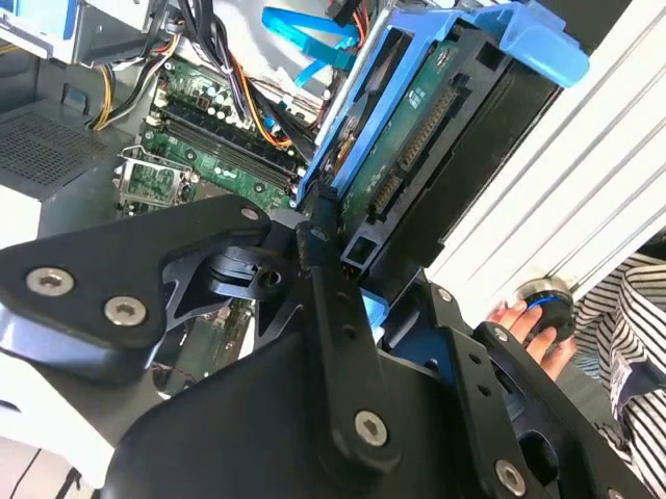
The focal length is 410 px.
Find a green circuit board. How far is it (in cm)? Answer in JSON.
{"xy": [424, 104], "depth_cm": 11.5}
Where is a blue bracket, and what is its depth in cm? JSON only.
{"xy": [528, 31], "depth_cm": 8.9}
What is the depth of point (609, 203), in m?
0.443
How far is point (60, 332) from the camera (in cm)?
6.1
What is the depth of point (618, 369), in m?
0.578
